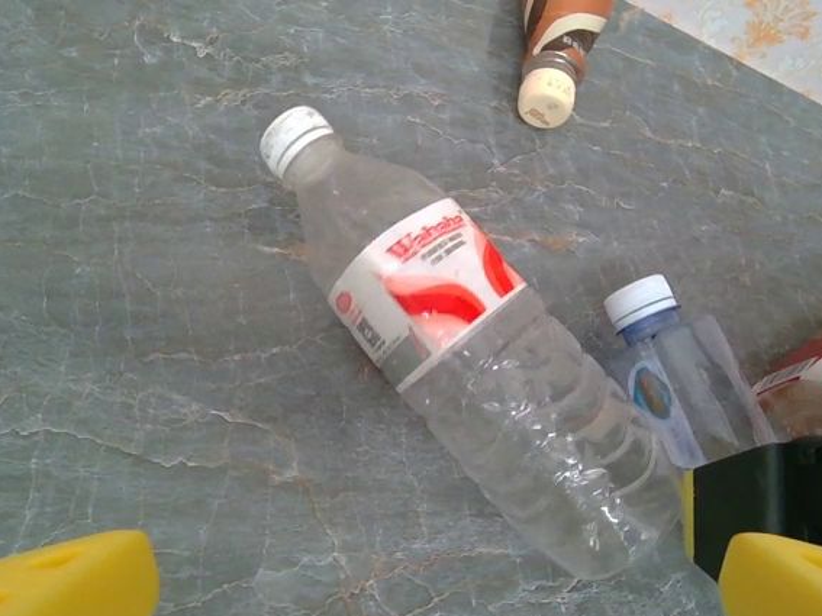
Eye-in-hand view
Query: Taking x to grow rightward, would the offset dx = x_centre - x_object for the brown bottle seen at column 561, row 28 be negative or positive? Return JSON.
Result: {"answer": "negative"}
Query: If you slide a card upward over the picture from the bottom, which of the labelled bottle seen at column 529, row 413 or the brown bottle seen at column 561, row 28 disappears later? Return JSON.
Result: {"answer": "the brown bottle"}
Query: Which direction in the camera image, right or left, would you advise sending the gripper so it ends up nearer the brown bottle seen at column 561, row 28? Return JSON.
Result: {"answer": "right"}
